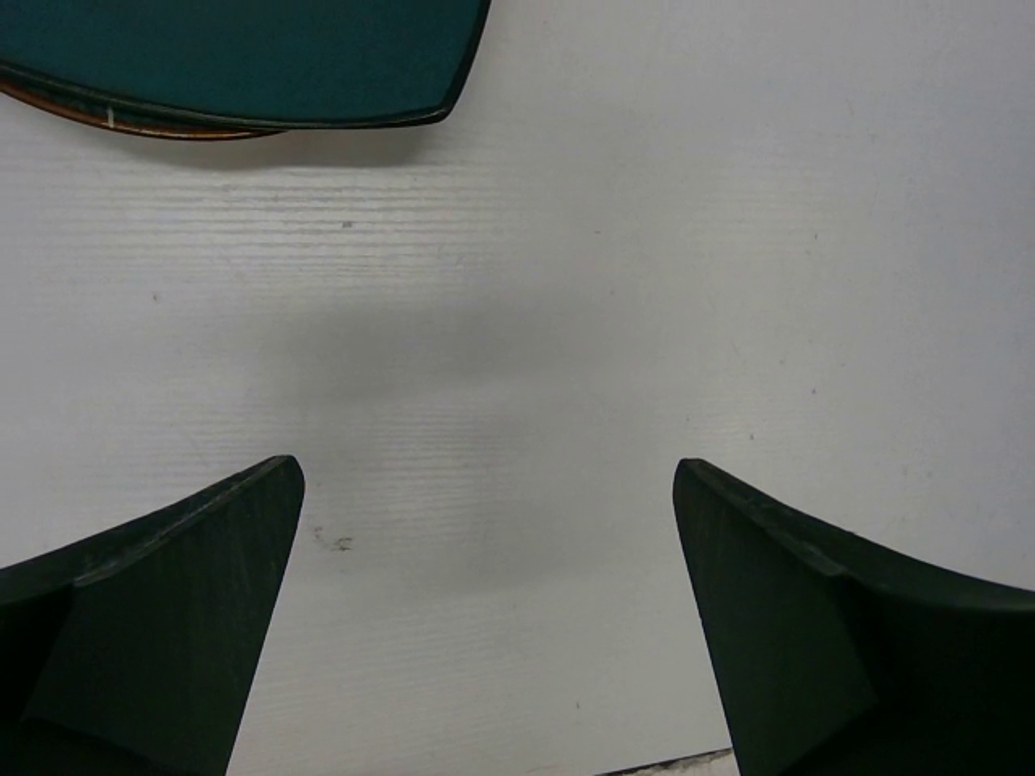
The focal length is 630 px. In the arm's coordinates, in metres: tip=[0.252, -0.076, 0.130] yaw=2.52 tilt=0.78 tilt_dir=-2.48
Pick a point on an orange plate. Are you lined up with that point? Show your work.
Orange plate: at (162, 130)
Going straight down, the gripper lands at: (419, 400)
Error right in the image ≈ -0.082 m
Error up in the image ≈ 0.090 m
Image right, in the arm's axes = (cos(yaw), sin(yaw)) = (cos(2.52), sin(2.52)) = (-0.813, 0.582)
Image up, in the arm's axes = (-sin(yaw), cos(yaw)) = (-0.582, -0.813)
Move = error right × image right + error up × image up = -0.082 × (-0.813, 0.582) + 0.090 × (-0.582, -0.813) = (0.014, -0.121) m
Goal = tip + move = (0.252, -0.076) + (0.014, -0.121) = (0.266, -0.197) m
Distance to move = √(0.014² + (-0.121)²) = 0.122 m
Lined up (within 0.02 m)? 0.122 ≥ 0.02, so no
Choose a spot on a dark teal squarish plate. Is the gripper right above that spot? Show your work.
Dark teal squarish plate: at (243, 55)
Going straight down, the gripper lands at: (419, 400)
Error right in the image ≈ -0.057 m
Error up in the image ≈ 0.112 m
Image right, in the arm's axes = (cos(yaw), sin(yaw)) = (cos(2.52), sin(2.52)) = (-0.813, 0.582)
Image up, in the arm's axes = (-sin(yaw), cos(yaw)) = (-0.582, -0.813)
Move = error right × image right + error up × image up = -0.057 × (-0.813, 0.582) + 0.112 × (-0.582, -0.813) = (-0.019, -0.124) m
Goal = tip + move = (0.252, -0.076) + (-0.019, -0.124) = (0.233, -0.200) m
Distance to move = √((-0.019)² + (-0.124)²) = 0.125 m
Lined up (within 0.02 m)? 0.125 ≥ 0.02, so no
